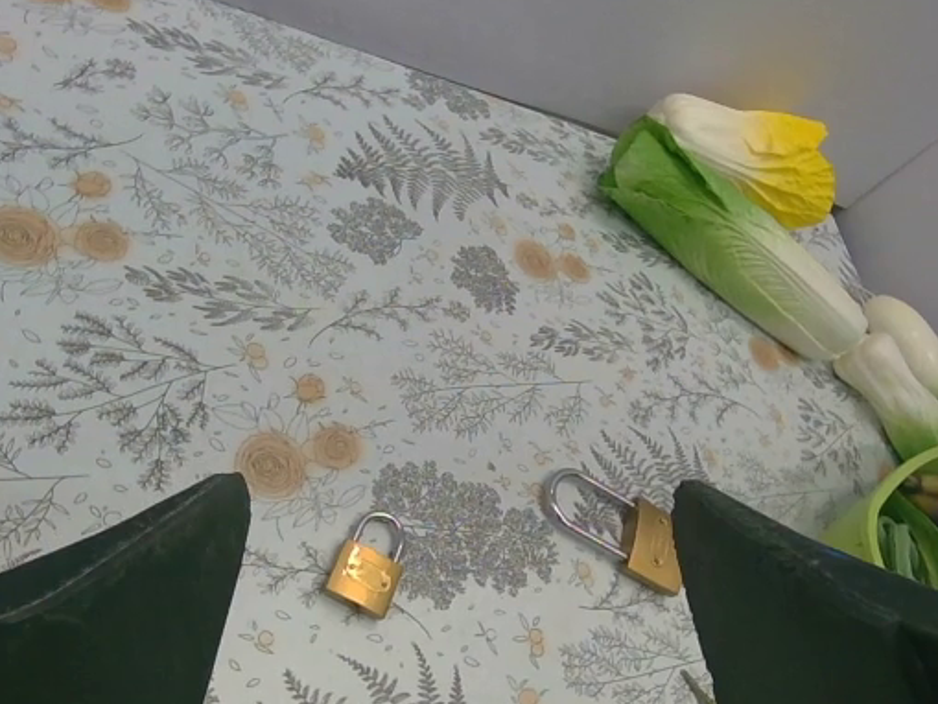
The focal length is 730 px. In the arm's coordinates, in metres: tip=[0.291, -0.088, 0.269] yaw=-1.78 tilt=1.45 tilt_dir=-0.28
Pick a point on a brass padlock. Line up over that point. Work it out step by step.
Brass padlock: at (649, 542)
Spot straight below the gripper: (193, 690)
Error right in the picture ≈ 0.274 m
Error up in the picture ≈ 0.120 m
Picture right, in the arm's axes = (cos(yaw), sin(yaw)) = (cos(-1.78), sin(-1.78)) = (-0.208, -0.978)
Picture up, in the arm's axes = (-sin(yaw), cos(yaw)) = (0.978, -0.208)
Move = error right * picture right + error up * picture up = 0.274 * (-0.208, -0.978) + 0.120 * (0.978, -0.208) = (0.060, -0.293) m
New position = tip + move = (0.291, -0.088) + (0.060, -0.293) = (0.351, -0.381) m
Distance to move = sqrt(0.060^2 + (-0.293)^2) = 0.299 m
Lined up to begin with (within 0.02 m)? 0.299 >= 0.02, so no
